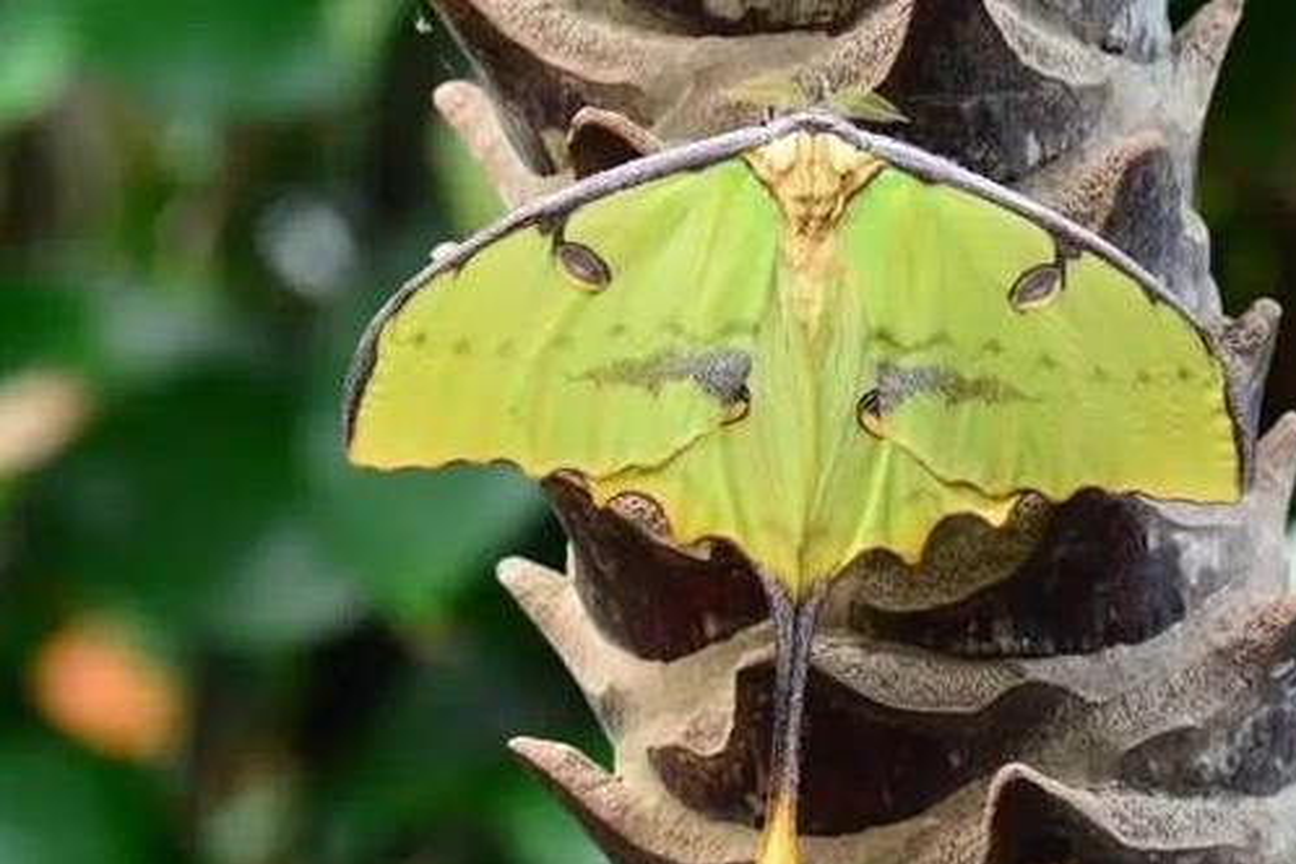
Input: Report the depth value at point (982, 802). [cm]
Output: 57
Input: Report the depth value at the moth at (797, 378). [cm]
Output: 58
Input: Report the depth value at point (904, 477). [cm]
Output: 57
Input: Report the depth value at point (706, 818). [cm]
Output: 58
Input: Report the depth value at point (651, 123). [cm]
Output: 59
Input: how far is it point (651, 123) to the moth at (797, 378)
[cm]
Output: 4
